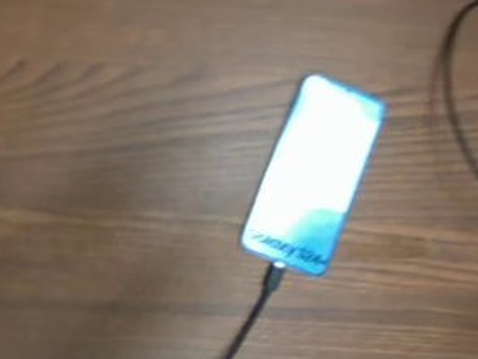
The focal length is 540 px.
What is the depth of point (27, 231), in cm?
43.2
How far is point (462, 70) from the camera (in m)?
0.475
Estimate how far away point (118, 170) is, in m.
0.442
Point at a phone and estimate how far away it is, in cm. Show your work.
Pixel: (312, 175)
Edge pixels: (280, 263), (348, 86)
Size in pixels = √((348 - 280)² + (263 - 86)²) = 190 px
Actual size ≈ 15.8 cm
Depth = focal length · actual size / size in pixels = 540 · 15.8 / 190 = 44.9 cm
